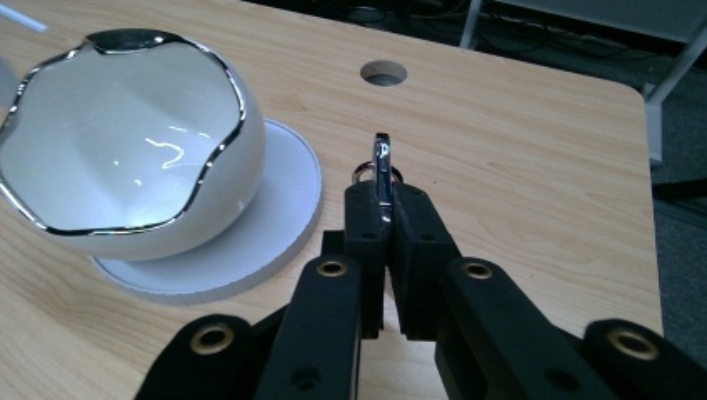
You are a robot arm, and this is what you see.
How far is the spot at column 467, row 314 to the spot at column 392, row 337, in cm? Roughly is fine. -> Looks like 16 cm.
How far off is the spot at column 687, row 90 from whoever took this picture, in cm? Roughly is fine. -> I'd estimate 140 cm.
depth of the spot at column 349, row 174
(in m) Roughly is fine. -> 0.29 m, roughly.
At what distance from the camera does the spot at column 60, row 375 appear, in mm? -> I'd estimate 198 mm.
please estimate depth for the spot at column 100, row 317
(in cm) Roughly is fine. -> 22 cm.
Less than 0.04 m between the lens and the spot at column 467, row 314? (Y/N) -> N
